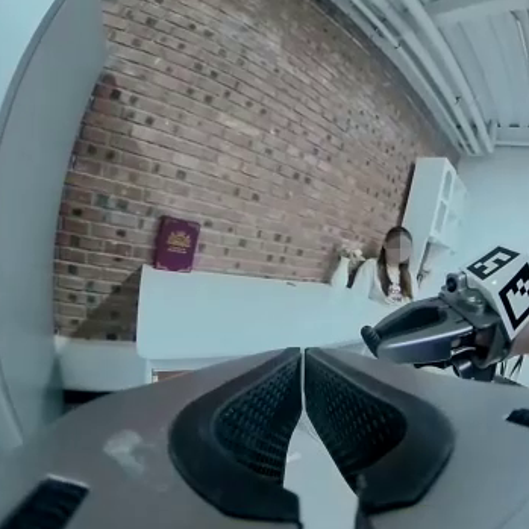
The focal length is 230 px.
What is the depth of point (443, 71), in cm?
129.6
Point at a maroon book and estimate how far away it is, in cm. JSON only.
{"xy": [176, 244], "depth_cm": 82.8}
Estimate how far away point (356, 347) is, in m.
0.855
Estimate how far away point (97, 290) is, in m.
0.703
